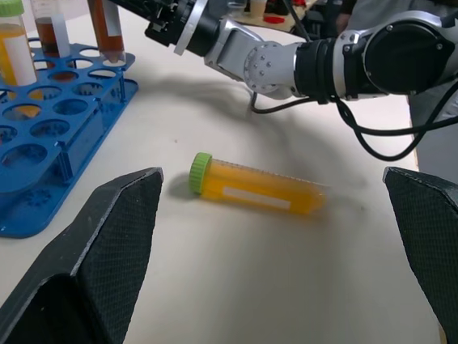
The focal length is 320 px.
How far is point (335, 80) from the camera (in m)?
0.297
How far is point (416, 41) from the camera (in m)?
0.245
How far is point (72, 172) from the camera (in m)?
0.253
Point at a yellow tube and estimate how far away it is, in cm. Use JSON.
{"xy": [216, 180], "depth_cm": 25.8}
